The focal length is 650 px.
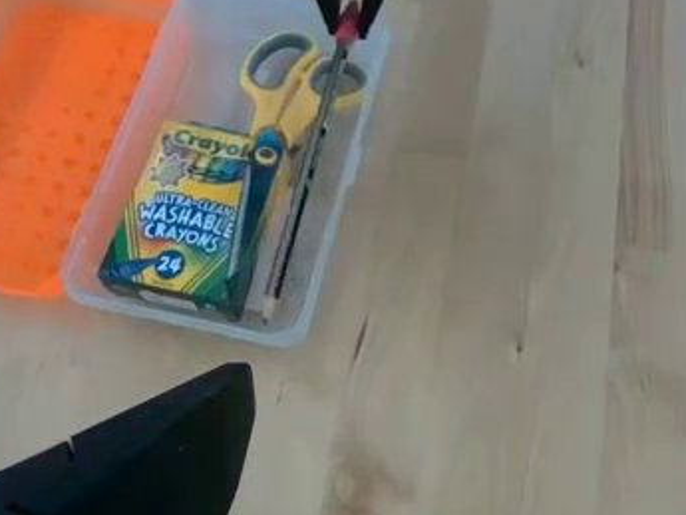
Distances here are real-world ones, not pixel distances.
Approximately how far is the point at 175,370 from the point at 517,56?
29.1 centimetres

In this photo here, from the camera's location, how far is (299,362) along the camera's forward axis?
14.13 inches

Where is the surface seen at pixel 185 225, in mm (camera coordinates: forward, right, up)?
(351, -81, 16)

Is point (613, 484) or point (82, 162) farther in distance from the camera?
point (82, 162)

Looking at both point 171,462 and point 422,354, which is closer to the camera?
point 171,462

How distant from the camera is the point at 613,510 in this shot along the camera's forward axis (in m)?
0.312

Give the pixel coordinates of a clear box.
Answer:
(179, 297)

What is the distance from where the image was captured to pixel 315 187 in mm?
393

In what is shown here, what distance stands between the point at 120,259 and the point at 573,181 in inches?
10.32

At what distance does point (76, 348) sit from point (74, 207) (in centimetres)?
8.7

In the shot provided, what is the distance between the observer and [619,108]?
40.1cm

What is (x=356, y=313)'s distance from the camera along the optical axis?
0.367 metres

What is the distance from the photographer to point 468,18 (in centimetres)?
43.9

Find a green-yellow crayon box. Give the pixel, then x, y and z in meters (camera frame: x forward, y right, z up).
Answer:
[191, 207], at (0.355, -0.078, 0.026)

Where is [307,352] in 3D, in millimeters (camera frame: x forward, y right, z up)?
(360, -19, -53)

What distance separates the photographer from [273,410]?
350mm

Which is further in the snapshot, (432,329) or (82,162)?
(82,162)

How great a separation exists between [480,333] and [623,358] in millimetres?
81

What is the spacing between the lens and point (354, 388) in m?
0.350
